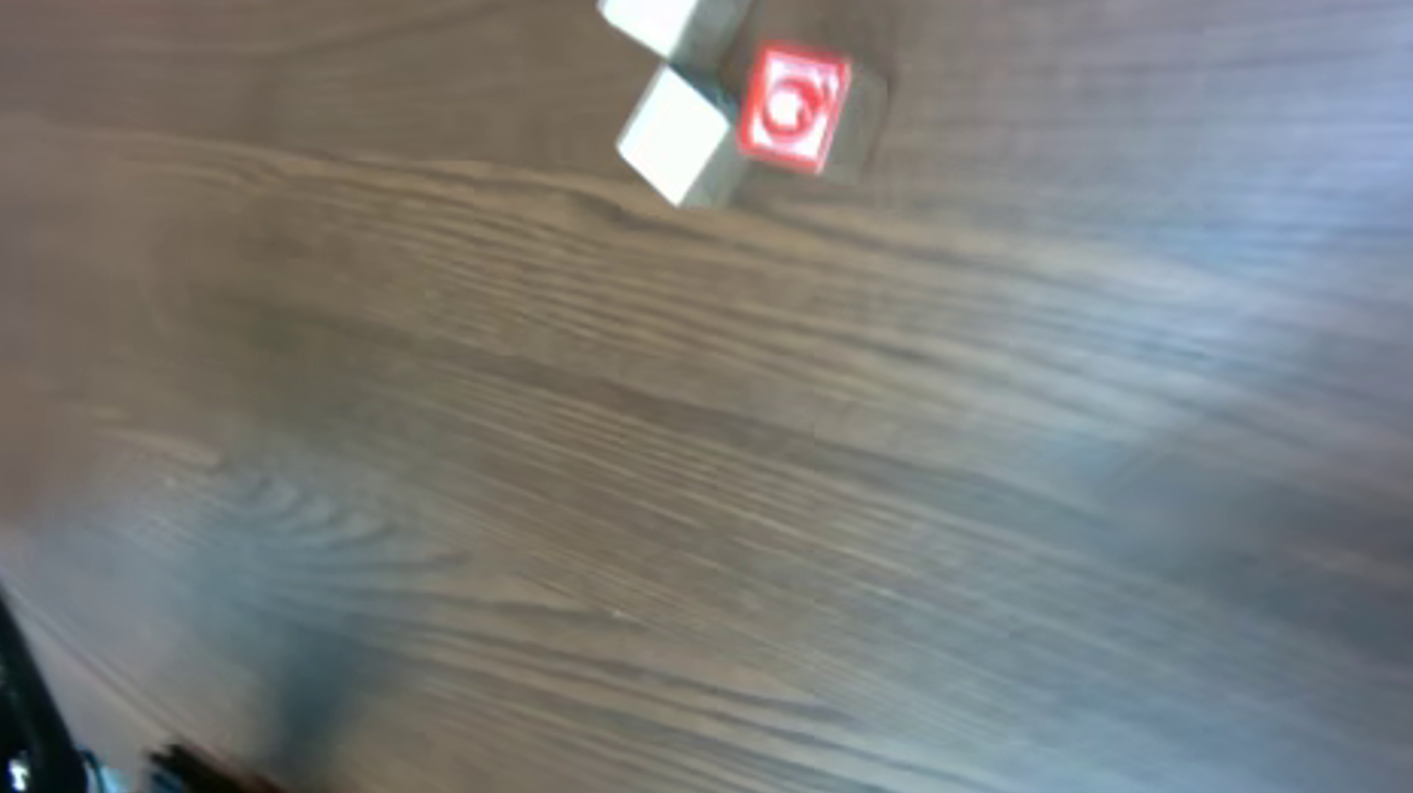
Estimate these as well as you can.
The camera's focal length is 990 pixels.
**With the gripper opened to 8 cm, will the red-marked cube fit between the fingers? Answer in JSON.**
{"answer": true}

